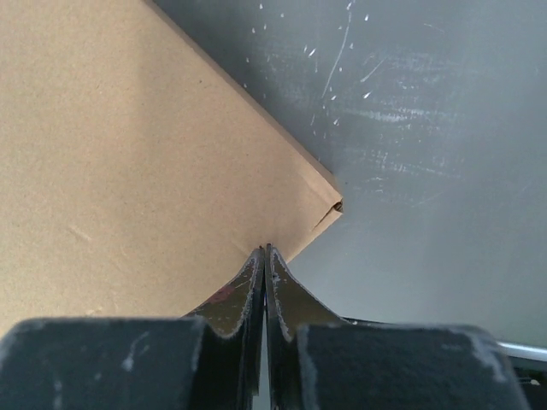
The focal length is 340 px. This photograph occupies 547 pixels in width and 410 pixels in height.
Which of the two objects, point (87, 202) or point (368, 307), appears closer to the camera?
point (87, 202)

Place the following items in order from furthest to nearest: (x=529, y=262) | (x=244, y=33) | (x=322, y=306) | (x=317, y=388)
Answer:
(x=529, y=262), (x=244, y=33), (x=322, y=306), (x=317, y=388)

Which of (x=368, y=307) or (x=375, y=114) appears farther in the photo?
(x=368, y=307)

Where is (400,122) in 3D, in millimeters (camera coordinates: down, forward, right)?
(-50, 196, 75)

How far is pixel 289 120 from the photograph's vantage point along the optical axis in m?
0.203

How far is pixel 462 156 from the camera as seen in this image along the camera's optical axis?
0.199 metres

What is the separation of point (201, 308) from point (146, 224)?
3.89 inches

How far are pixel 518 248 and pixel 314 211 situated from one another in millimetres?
145

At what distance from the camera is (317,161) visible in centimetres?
19.0

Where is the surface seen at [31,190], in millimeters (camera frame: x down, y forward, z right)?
(-9, 161, -118)

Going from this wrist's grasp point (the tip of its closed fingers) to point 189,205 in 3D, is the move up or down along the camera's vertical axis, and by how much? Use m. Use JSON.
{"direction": "up", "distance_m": 0.021}

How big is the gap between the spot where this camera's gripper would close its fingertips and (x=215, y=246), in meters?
0.036

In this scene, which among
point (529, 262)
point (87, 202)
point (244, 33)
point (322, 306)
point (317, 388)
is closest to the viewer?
point (317, 388)

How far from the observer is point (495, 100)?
18.6 cm

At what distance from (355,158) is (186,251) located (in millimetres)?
114

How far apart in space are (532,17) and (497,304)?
17.7cm

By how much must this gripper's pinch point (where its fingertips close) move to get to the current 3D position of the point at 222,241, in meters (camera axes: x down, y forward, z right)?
(-0.003, 0.024, -0.022)

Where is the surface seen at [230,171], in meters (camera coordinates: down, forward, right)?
(-0.018, 0.167, -0.021)

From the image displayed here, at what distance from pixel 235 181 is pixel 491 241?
17.1 cm

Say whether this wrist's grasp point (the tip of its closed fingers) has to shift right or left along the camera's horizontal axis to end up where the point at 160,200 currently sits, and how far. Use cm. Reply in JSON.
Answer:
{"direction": "left", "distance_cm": 5.3}

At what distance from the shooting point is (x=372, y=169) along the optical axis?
20.8 cm

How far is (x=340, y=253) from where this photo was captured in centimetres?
23.1

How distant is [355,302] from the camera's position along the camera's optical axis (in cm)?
24.4

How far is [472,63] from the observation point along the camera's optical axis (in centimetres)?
18.1

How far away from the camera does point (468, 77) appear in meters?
0.183

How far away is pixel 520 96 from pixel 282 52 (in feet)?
0.442
